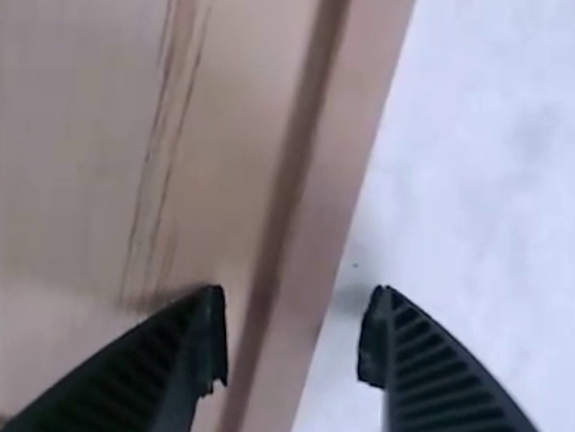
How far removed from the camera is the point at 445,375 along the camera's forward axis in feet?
0.338

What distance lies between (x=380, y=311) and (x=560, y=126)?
46 millimetres

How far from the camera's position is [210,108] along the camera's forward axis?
0.116 metres

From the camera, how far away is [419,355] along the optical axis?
0.107 m

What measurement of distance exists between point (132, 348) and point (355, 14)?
0.213ft

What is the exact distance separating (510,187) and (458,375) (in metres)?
0.040

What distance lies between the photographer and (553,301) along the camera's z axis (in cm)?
13.2

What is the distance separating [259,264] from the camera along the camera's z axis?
0.127m

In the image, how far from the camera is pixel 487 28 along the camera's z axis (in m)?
0.113

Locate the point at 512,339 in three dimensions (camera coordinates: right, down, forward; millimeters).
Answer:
(44, 24, 135)

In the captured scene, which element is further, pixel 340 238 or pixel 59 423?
pixel 340 238

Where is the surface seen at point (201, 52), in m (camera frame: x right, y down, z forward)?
(-0.015, -0.028, 0.112)

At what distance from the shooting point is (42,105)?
0.115m

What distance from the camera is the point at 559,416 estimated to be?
0.466 feet

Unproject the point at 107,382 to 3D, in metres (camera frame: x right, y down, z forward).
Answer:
(-0.027, 0.025, 0.100)

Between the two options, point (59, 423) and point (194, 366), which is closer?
point (59, 423)

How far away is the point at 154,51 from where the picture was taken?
0.368ft

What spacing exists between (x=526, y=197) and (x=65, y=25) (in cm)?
8.8

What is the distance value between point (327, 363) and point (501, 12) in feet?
0.241
